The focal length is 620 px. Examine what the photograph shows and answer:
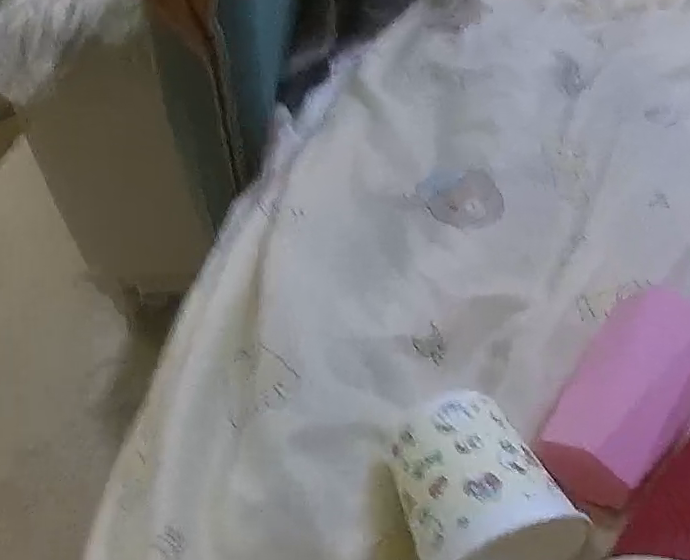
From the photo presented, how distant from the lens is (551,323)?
1.050ft

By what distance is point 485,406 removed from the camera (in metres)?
0.241

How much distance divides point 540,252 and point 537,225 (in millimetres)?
19

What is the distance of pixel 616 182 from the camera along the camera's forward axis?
0.400m

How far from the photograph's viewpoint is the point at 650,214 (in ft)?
1.240

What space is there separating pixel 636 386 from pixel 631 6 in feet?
1.773

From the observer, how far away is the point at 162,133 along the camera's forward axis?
0.686 m

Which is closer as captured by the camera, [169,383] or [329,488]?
[329,488]

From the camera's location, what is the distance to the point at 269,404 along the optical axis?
0.262 m

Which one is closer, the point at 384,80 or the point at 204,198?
the point at 384,80

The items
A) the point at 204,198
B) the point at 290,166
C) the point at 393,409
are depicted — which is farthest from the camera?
the point at 204,198

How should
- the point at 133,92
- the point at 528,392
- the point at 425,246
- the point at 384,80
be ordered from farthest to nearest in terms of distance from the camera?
the point at 133,92
the point at 384,80
the point at 425,246
the point at 528,392

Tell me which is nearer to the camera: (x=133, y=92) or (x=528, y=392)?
(x=528, y=392)

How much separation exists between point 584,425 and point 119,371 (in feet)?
2.952

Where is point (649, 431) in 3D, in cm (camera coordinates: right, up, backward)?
(12.7, -6.2, -22.9)

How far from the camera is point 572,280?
0.342 m

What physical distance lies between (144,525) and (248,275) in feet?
0.425

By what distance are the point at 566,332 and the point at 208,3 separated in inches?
12.14

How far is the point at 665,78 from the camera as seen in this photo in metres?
0.486

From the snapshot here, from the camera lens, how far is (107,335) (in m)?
1.051

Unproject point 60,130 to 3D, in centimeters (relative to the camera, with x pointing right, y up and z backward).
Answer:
(-37.6, 20.5, -72.4)

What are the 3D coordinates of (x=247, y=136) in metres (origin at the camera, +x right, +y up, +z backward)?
(-0.077, 0.109, -0.455)

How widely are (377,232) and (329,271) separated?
40 millimetres
